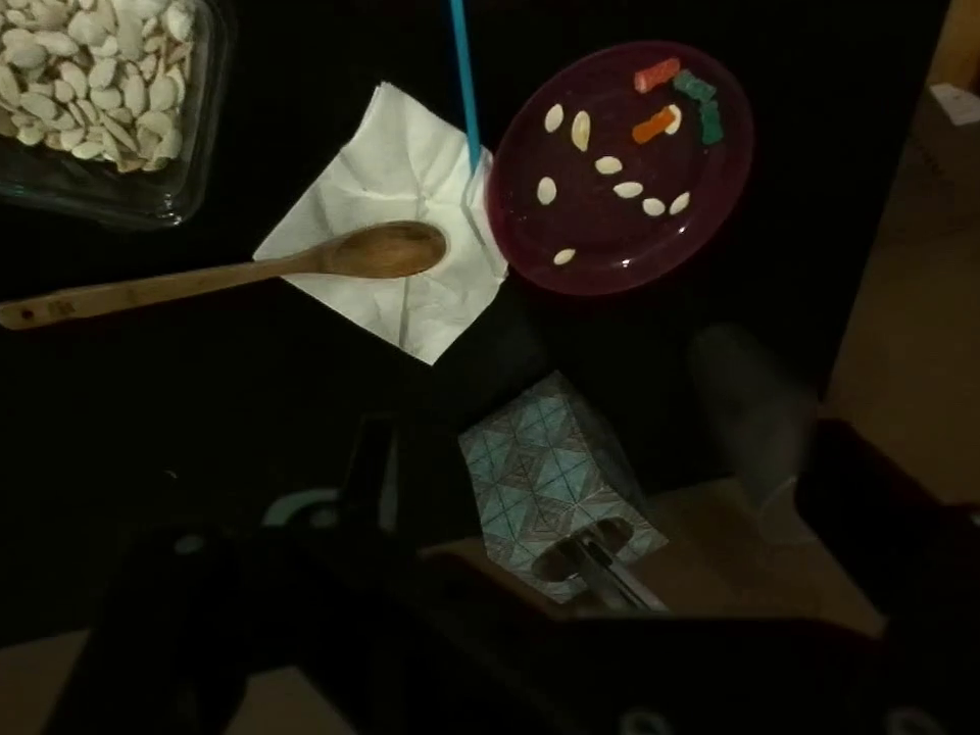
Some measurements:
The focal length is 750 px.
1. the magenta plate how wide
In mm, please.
187 mm
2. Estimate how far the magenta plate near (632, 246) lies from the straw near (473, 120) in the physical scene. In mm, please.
166 mm
